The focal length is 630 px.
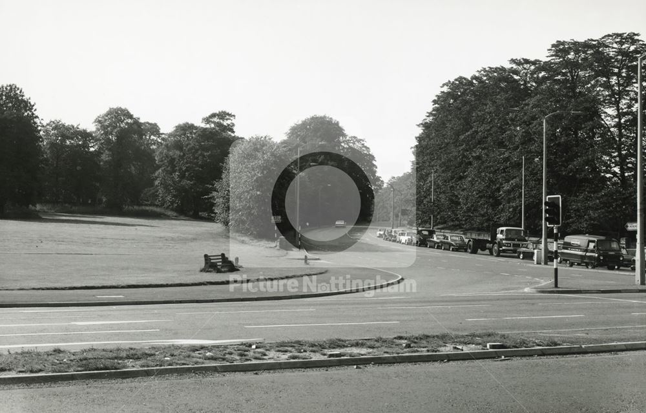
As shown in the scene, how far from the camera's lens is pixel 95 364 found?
8.98m

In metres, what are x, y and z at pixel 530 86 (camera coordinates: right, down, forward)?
(24.14, -13.96, 73.31)

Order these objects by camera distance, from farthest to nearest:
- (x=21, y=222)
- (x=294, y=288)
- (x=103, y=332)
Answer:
1. (x=21, y=222)
2. (x=294, y=288)
3. (x=103, y=332)

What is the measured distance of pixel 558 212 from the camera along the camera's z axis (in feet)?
85.8

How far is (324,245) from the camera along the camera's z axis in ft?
217

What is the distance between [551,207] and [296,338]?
55.7 ft

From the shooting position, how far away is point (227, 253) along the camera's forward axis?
51438mm

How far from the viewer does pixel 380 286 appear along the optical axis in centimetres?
2780

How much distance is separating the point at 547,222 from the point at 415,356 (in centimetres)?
1756

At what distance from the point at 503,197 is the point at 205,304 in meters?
51.8

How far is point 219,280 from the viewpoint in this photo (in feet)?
92.5

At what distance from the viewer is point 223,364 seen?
30.5 feet

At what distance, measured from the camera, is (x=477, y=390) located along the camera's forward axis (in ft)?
27.5

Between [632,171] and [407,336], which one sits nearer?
[407,336]

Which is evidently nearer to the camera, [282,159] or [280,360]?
[280,360]

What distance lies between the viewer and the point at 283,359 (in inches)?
388

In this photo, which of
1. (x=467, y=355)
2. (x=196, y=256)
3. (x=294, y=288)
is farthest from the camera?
(x=196, y=256)

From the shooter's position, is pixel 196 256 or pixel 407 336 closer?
pixel 407 336

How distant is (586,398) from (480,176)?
6857 cm

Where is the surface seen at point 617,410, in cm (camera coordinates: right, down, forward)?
(349, 242, 747)

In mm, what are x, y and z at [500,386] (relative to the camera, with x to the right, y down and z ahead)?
(2411, 2442, 8547)

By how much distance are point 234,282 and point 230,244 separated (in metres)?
33.4

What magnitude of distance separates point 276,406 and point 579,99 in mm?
55653
